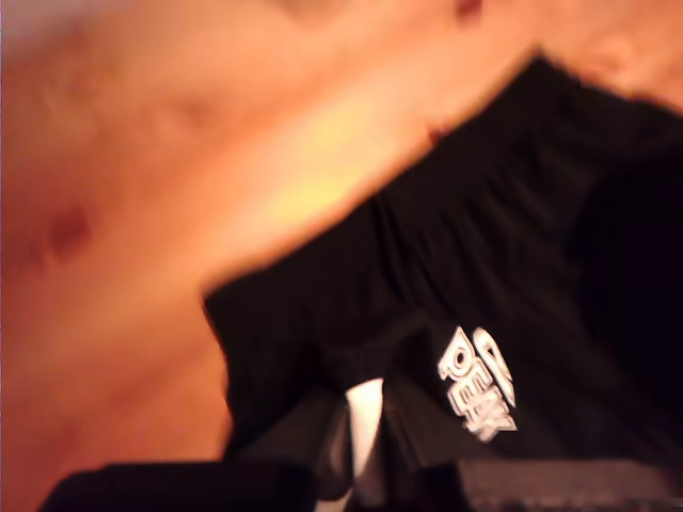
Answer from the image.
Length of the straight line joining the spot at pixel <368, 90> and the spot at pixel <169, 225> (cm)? about 20.8 cm
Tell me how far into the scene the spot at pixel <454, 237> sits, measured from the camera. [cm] about 35.7 cm
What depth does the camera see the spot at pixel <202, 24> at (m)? about 0.466 m
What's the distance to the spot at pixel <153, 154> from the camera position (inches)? about 16.4 in
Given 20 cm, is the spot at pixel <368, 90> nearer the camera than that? no
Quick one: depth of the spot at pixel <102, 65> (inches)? about 17.9 in
